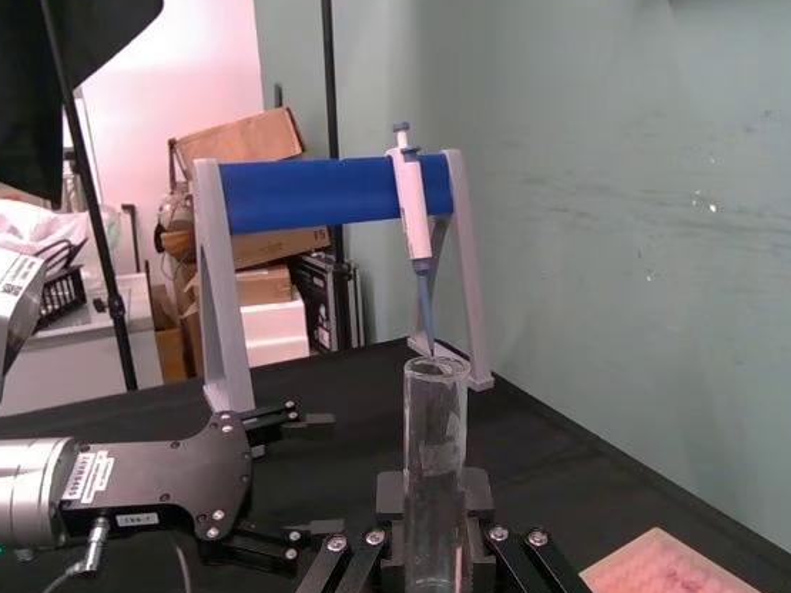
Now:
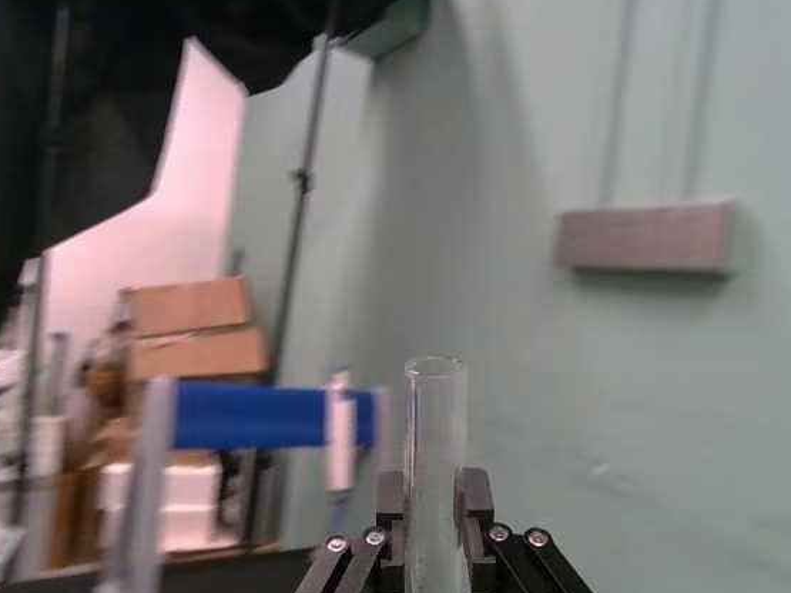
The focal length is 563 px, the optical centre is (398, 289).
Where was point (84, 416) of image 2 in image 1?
[171, 279]
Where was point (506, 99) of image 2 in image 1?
out of view
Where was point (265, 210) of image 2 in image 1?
[294, 32]
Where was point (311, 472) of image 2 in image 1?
[393, 288]
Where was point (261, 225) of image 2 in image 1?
[293, 51]
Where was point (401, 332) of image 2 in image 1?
[461, 120]
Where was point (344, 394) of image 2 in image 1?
[406, 153]
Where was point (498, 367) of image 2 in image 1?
[576, 126]
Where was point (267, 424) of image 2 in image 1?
[328, 199]
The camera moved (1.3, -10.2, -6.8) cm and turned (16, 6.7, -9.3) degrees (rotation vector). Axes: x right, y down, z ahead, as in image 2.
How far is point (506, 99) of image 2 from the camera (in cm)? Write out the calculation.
Match in image 1: out of view, so can't triangulate
Depth ≈ 108.9 cm
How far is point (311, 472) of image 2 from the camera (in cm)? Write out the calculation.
Match in image 1: (393, 288)
Lens distortion: small
Corrected for the turn = (393, 288) rotated by (-16, -6.7, 9.3) degrees = (312, 443)
Shift in y = 443 − 472 = -29 px
Pixels from centre = 443 − 289 = 154 px
Depth = (focal length × move down − pixels from centre × move ahead) ÷ shift = (563 × (-10.2) − 154 × (-6.8)) ÷ (-29) = (-5742.6 − (-1047.2)) ÷ (-29) = -4695.4 ÷ (-29) = 161.9 cm
